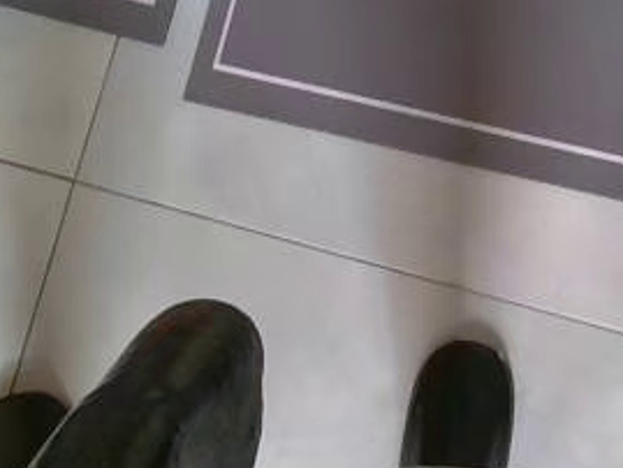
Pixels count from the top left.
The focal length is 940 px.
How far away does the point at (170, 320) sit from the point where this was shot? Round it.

approximately 10 cm

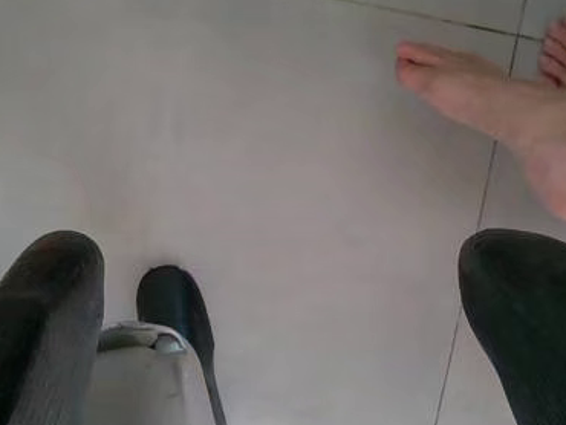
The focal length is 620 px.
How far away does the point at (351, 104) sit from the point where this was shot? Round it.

approximately 66 cm

